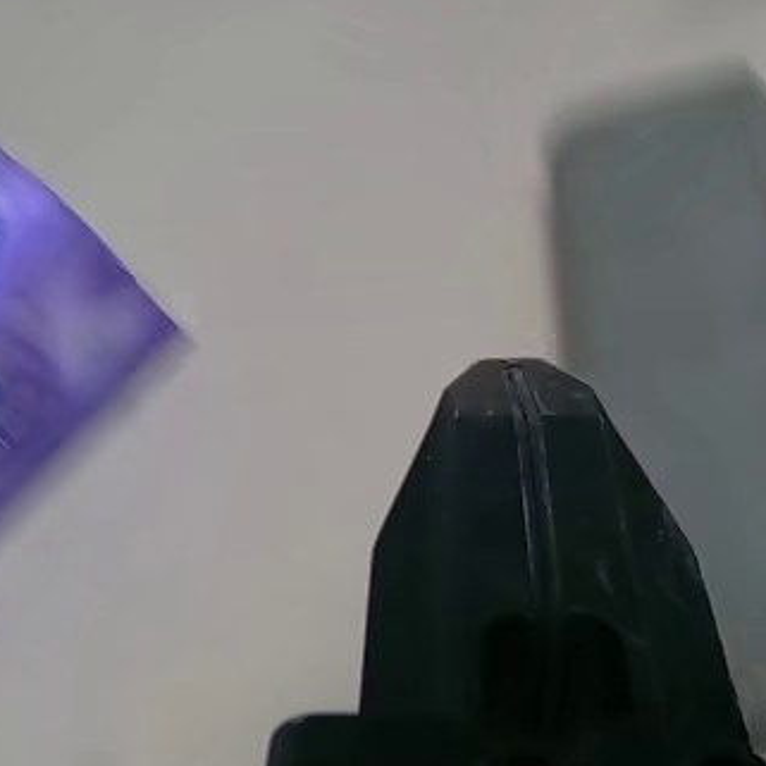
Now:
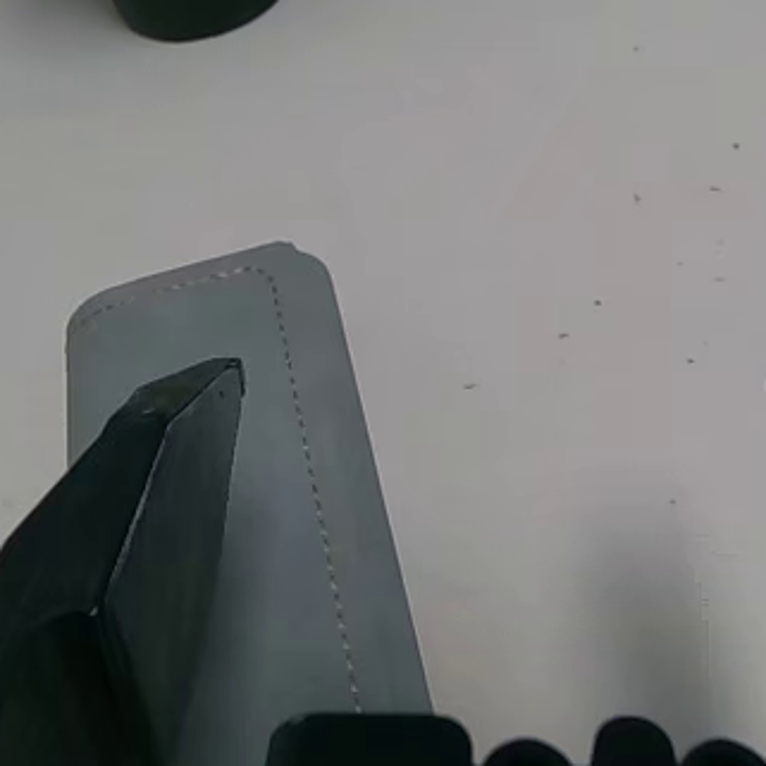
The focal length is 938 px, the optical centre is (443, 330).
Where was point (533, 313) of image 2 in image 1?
out of view
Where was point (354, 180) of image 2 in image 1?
out of view
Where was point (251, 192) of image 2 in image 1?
[687, 50]
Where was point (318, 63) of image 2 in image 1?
out of view
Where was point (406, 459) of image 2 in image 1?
out of view
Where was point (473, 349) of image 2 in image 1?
out of view
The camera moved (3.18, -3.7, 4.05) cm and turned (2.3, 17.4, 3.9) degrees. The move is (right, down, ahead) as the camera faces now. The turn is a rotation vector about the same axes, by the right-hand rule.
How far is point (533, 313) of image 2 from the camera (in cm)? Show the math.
In image 1: out of view, so can't triangulate
Depth by eye ~ 21.3 cm
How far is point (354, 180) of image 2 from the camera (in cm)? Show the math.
In image 1: out of view, so can't triangulate
Depth by eye ~ 24.8 cm
